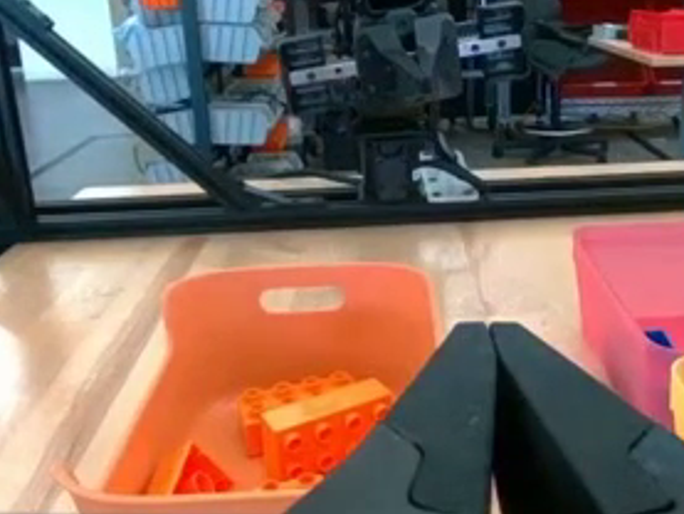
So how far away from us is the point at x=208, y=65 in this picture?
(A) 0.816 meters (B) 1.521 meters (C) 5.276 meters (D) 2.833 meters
(D)
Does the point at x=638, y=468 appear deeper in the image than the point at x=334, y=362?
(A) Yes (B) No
(B)
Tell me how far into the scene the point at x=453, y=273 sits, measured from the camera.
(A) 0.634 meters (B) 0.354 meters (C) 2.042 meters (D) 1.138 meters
(A)
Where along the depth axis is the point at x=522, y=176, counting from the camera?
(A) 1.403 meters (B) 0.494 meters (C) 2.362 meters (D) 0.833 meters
(D)
